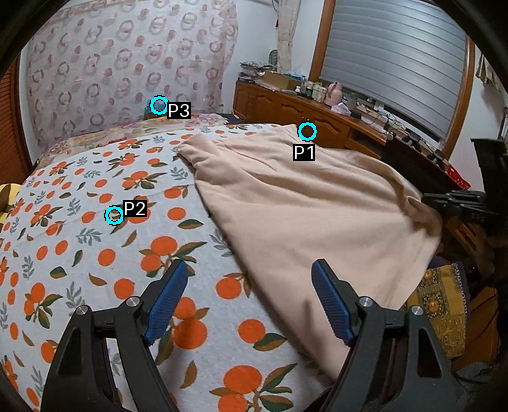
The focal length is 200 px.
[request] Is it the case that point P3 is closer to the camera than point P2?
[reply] Nope
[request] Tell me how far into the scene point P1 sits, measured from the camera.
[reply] Around 1.40 meters
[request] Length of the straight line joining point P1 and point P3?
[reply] Around 1.41 meters
